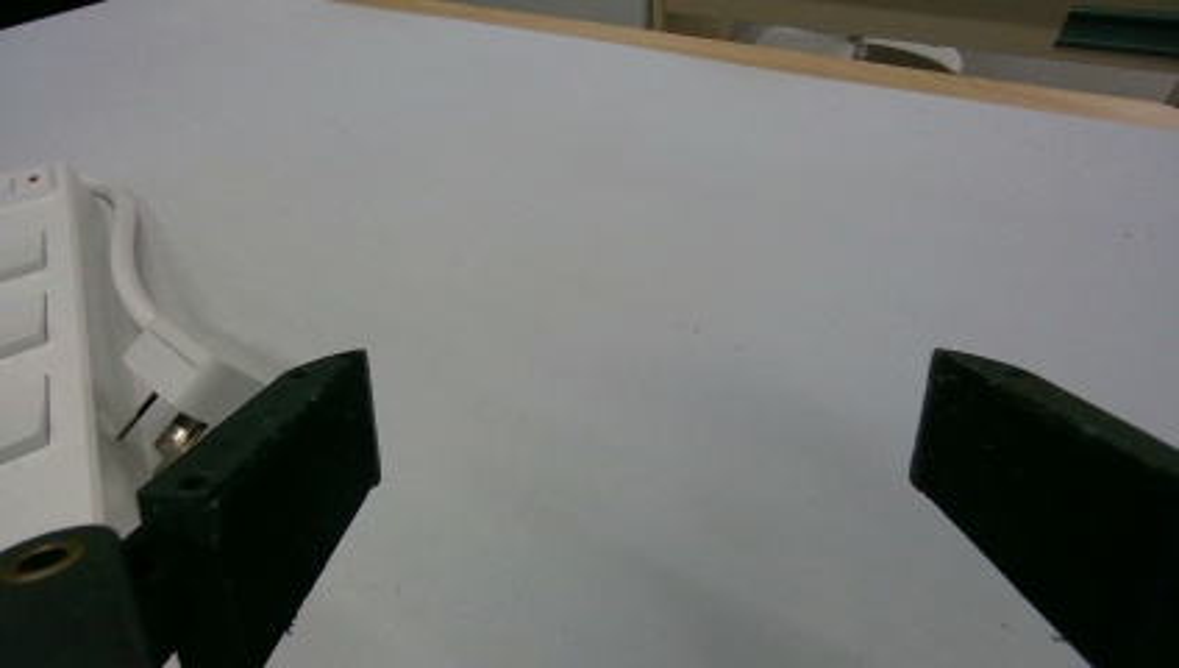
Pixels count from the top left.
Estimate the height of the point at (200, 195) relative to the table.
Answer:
0.0 inches
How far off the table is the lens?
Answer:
5.5 inches
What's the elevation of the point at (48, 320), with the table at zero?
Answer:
0.9 inches
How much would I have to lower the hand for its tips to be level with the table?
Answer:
2.2 inches
